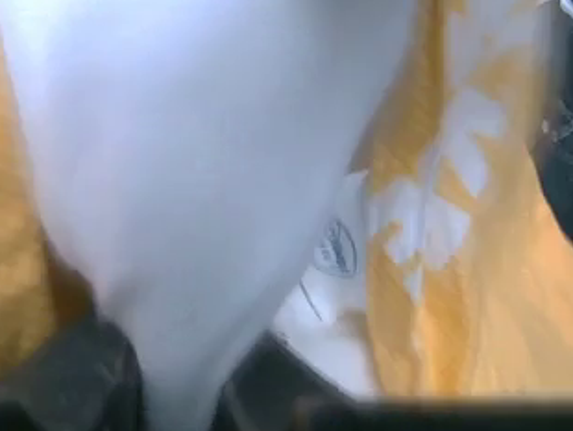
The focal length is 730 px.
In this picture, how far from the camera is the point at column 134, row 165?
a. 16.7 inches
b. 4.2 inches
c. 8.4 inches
b.
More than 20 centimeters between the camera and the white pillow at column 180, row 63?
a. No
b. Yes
a.
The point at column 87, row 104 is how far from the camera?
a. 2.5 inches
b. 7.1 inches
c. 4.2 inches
c.
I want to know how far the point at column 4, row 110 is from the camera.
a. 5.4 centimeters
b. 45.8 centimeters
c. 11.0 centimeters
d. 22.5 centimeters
c.
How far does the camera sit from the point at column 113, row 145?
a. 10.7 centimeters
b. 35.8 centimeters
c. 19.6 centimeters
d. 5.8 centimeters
a.
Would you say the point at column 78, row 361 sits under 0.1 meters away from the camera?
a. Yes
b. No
a.
